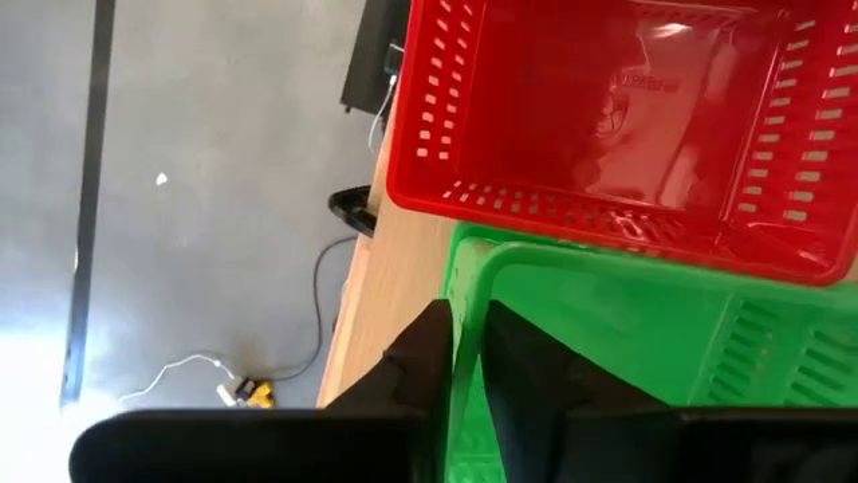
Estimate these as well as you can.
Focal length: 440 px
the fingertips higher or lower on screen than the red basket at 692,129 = lower
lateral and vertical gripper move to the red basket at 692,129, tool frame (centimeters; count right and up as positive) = [+11.9, +3.6]
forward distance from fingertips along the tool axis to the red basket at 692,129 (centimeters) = 12.4
